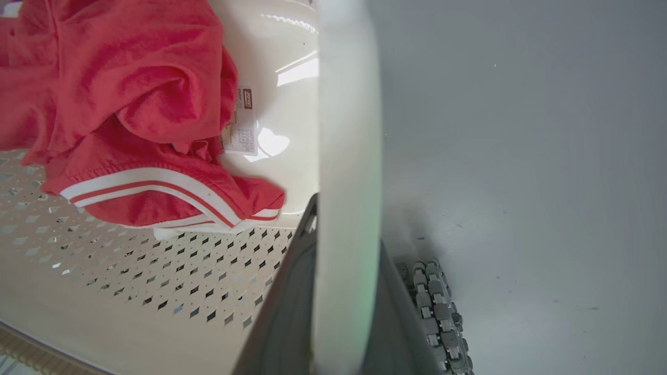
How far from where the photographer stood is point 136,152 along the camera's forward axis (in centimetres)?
18.4

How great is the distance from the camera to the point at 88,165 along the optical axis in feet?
0.57

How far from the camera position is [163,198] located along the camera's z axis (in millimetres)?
211
